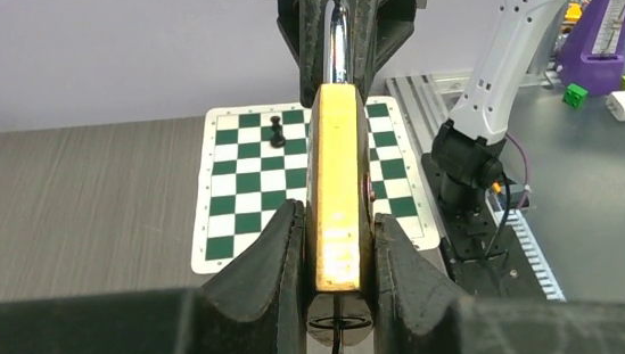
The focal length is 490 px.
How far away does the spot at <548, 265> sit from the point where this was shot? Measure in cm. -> 63.4 centimetres
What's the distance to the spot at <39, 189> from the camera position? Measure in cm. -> 77.7 centimetres
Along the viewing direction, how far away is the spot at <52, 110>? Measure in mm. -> 898 millimetres
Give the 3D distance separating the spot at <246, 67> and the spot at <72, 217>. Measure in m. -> 0.365 metres
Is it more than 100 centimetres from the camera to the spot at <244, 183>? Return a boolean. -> false
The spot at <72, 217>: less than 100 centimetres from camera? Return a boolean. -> true
